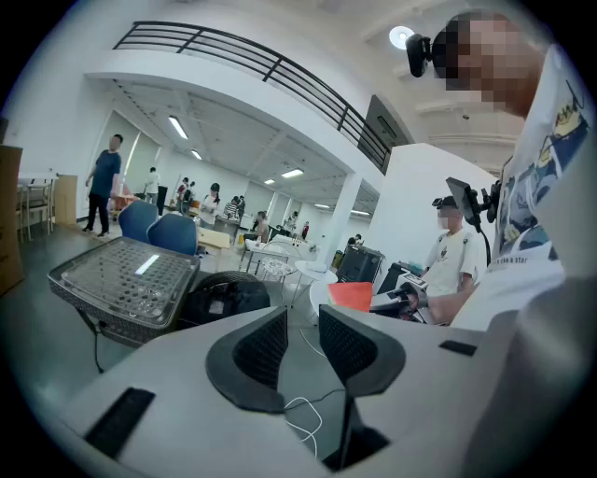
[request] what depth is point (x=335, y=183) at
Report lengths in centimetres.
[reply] 408.1
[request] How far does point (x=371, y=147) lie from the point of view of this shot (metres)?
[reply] 2.880
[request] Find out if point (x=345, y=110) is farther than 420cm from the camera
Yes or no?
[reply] No
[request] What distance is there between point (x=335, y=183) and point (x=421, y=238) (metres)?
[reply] 2.821
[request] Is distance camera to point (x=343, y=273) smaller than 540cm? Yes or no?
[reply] Yes
